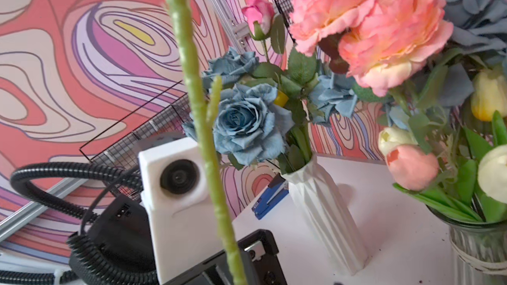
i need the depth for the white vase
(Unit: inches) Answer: 16.8 in
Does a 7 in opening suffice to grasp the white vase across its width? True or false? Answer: true
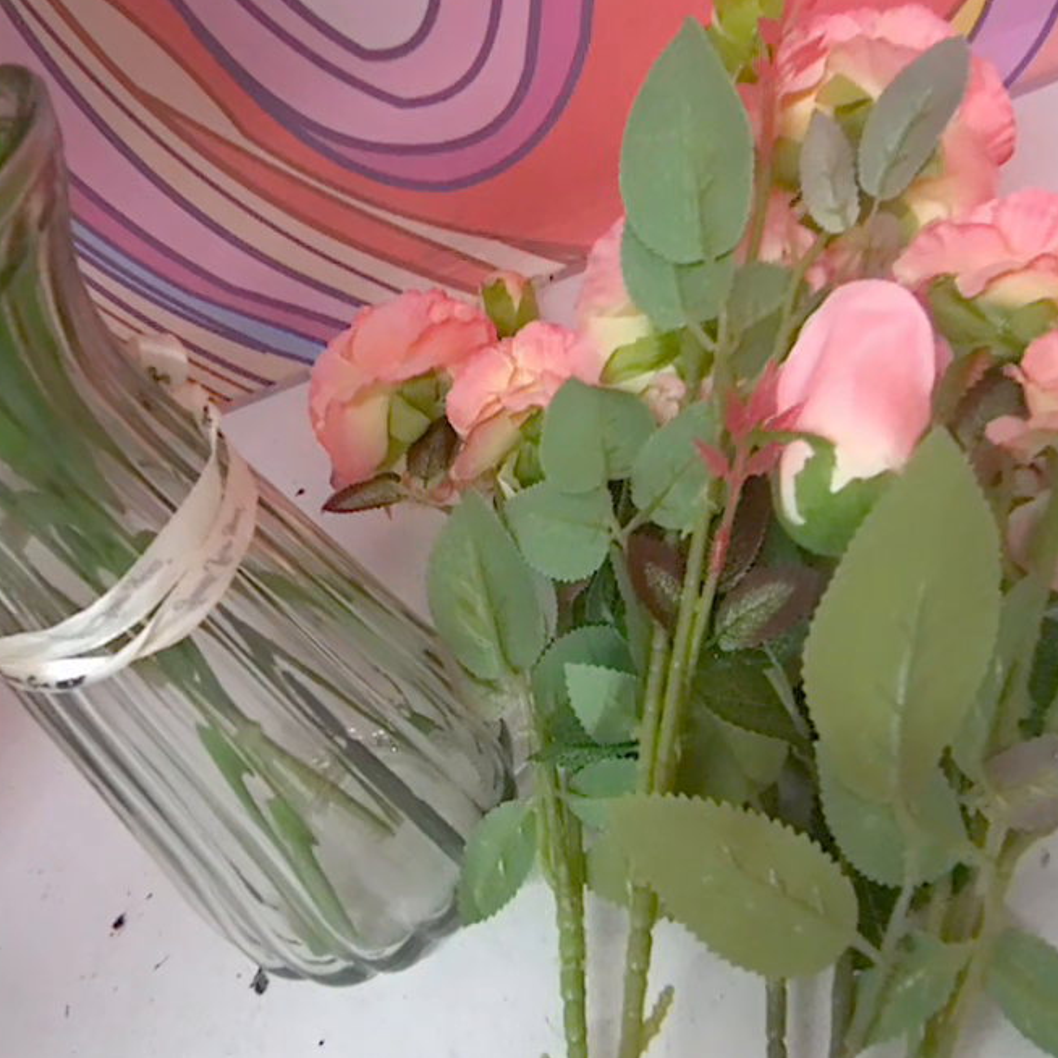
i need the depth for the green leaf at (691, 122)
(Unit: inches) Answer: 10.9 in
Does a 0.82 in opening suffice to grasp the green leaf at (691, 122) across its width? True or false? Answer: false
